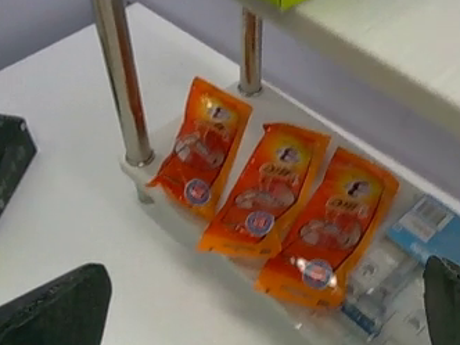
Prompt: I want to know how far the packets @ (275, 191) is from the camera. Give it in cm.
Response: Roughly 52.7 centimeters

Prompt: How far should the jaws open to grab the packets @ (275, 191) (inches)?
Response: Roughly 2.8 inches

